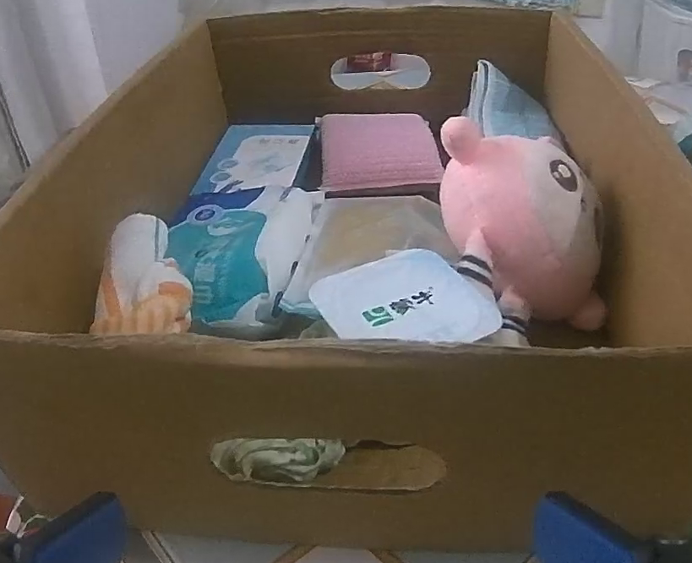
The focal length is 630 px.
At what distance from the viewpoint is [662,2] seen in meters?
1.546

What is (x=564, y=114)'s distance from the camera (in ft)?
1.355

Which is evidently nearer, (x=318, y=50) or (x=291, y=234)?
(x=291, y=234)

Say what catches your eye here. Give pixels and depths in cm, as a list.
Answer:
- brown cardboard box (350, 426): 18.3 cm
- green logo (400, 308): 25.6 cm
- orange-striped cloth (138, 291): 27.0 cm
- pink plush toy (527, 223): 28.1 cm

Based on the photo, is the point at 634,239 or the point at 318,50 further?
the point at 318,50

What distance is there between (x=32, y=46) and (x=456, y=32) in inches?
52.52

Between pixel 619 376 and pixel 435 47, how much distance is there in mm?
381

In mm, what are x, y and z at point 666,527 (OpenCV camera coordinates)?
(126, 91, 209)

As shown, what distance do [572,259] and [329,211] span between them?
0.496 ft

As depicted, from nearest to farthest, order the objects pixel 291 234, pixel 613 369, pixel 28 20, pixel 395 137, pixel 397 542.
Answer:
1. pixel 613 369
2. pixel 397 542
3. pixel 291 234
4. pixel 395 137
5. pixel 28 20

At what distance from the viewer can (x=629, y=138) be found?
29.4 centimetres

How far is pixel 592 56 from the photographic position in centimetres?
35.5

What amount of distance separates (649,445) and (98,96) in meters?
1.579

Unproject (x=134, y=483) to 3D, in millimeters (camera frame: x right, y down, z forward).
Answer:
(-79, 74, 217)

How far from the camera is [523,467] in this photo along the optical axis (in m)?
0.189

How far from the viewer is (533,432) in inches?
7.04

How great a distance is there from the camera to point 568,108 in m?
0.404

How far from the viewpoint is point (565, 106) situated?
0.415 metres
